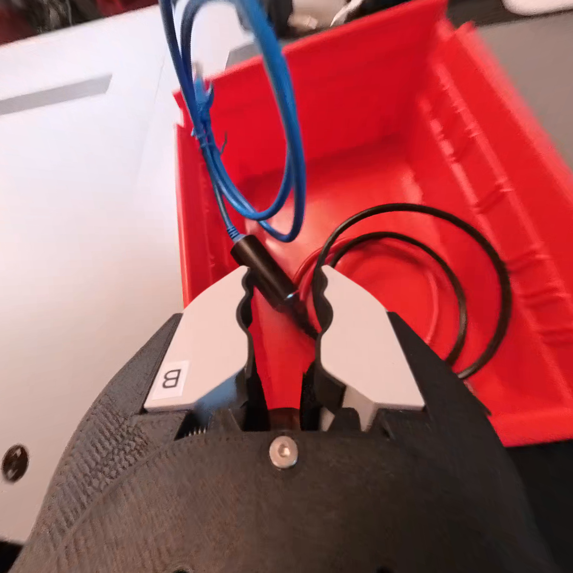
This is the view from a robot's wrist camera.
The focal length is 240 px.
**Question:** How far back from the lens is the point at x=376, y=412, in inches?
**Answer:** 2.4 in.

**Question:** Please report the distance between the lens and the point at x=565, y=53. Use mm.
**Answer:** 254 mm.

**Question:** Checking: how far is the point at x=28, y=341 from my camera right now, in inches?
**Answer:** 11.3 in.

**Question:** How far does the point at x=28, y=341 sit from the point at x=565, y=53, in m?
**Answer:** 0.677 m.

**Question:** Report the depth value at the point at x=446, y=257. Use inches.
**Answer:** 8.5 in.

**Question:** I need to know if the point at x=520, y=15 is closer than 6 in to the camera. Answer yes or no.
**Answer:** No.

